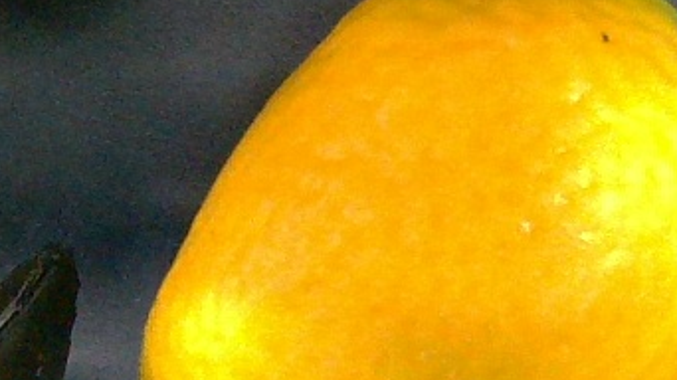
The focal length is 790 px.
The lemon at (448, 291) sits 3.2 cm from the gripper's fingertips.
